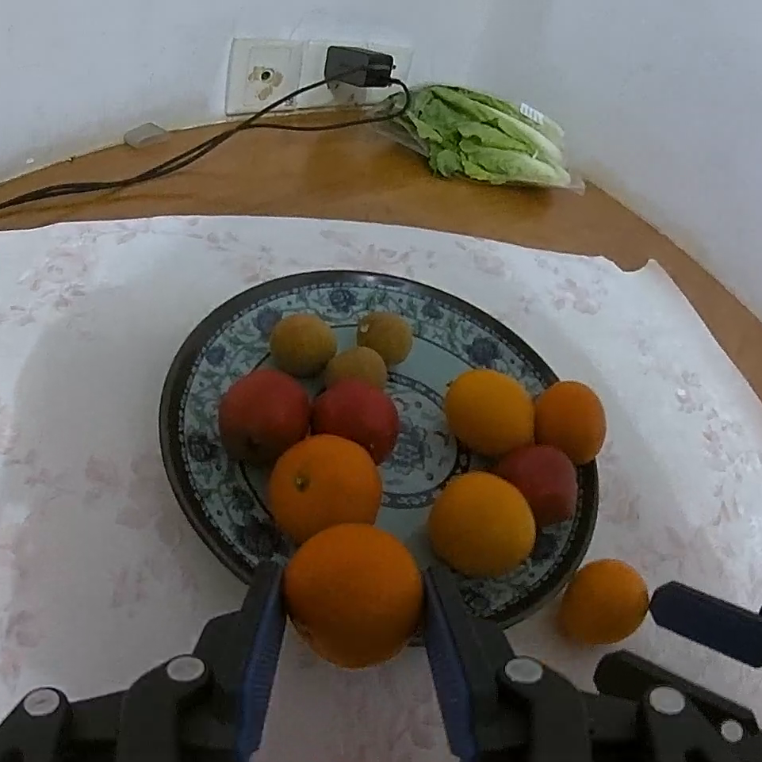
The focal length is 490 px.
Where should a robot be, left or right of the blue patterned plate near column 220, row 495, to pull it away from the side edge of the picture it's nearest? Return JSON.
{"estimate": "right"}
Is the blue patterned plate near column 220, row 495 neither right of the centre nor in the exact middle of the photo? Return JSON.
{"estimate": "yes"}
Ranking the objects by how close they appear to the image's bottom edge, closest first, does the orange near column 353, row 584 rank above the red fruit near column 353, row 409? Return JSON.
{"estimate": "yes"}
